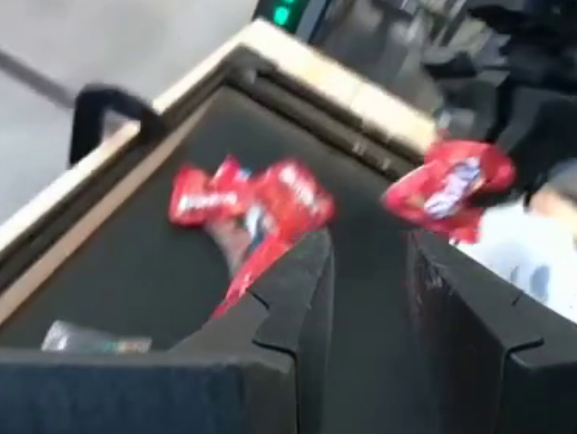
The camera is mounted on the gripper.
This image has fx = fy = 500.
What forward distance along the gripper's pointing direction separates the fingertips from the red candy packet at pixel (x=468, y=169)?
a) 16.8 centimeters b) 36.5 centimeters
a)
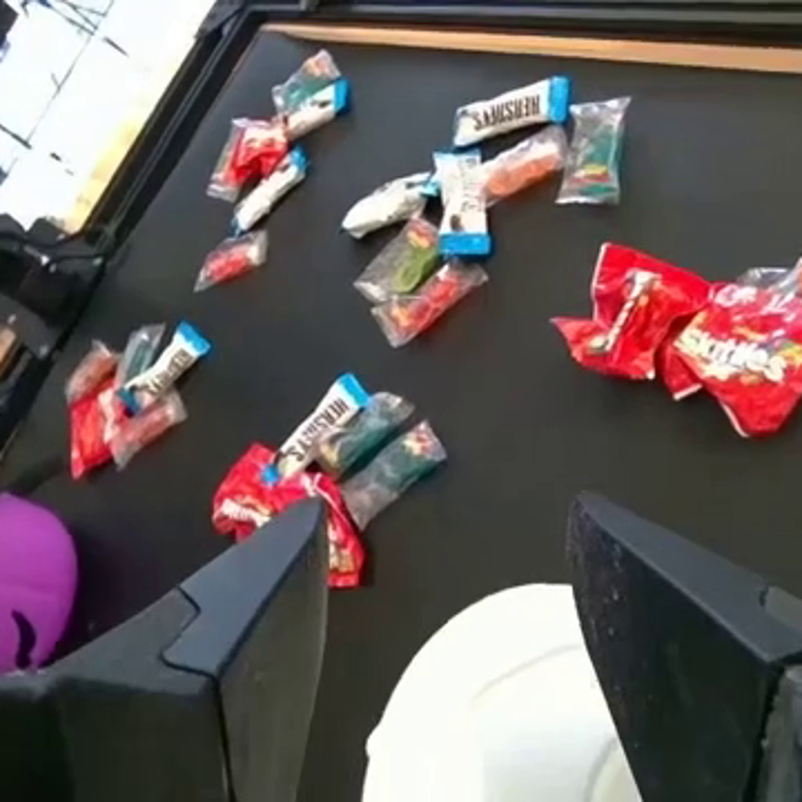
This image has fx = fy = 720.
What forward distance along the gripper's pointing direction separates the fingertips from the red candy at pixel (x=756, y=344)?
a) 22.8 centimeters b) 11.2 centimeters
a)
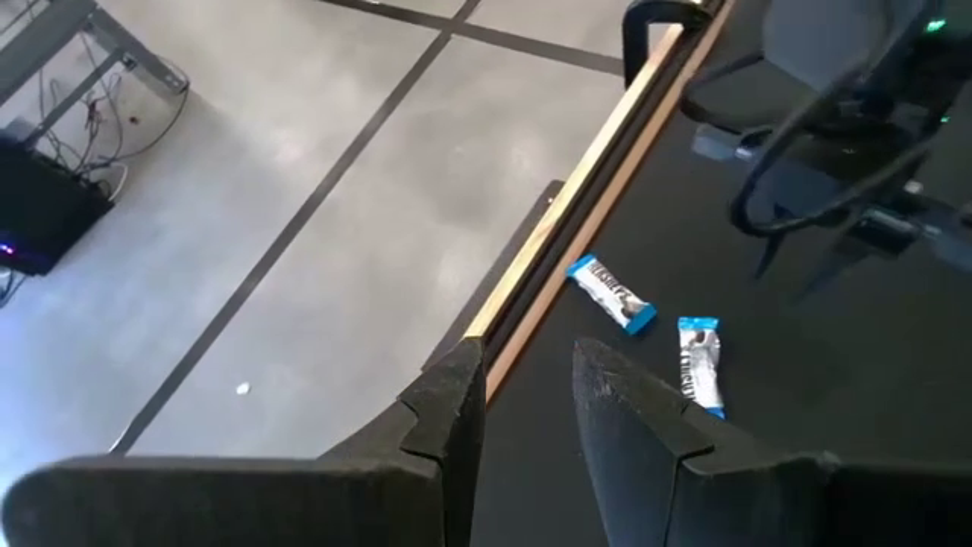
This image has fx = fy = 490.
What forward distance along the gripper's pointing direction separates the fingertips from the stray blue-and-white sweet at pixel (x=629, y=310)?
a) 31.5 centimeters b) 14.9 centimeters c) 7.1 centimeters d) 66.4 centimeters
a)
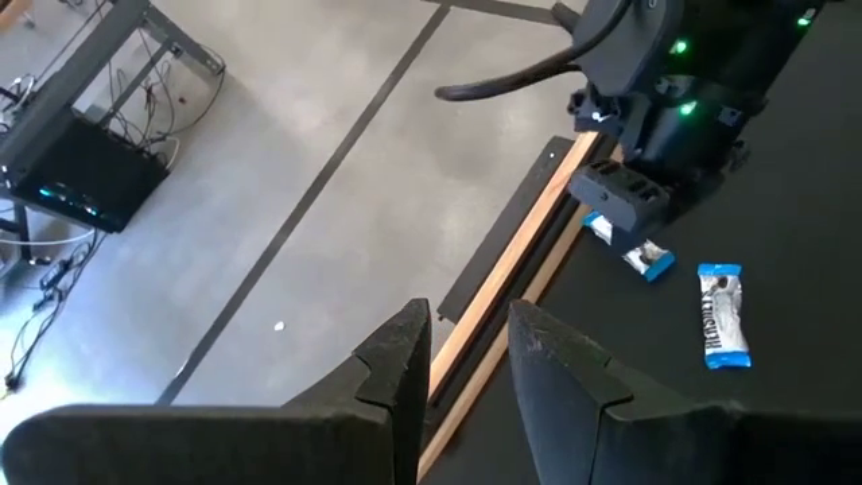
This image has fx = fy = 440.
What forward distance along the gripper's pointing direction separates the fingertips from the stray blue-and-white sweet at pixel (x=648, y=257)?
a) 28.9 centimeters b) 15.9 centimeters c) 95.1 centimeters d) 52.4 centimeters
a)
